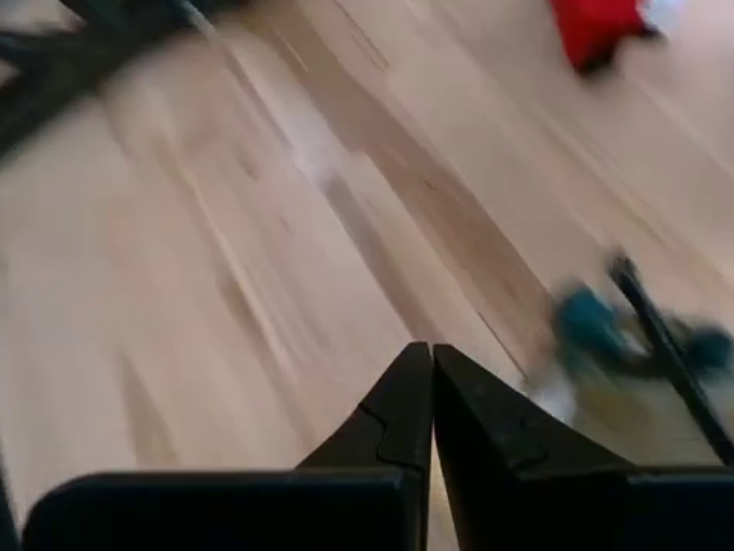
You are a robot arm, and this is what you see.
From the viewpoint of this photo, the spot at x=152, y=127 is 44 cm away.
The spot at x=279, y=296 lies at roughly 36 cm from the camera.
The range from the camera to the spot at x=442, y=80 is 37 cm.
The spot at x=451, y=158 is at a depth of 35 cm.
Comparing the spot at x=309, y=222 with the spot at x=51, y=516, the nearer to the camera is the spot at x=51, y=516.
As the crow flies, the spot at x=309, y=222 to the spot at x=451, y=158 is 11 cm.
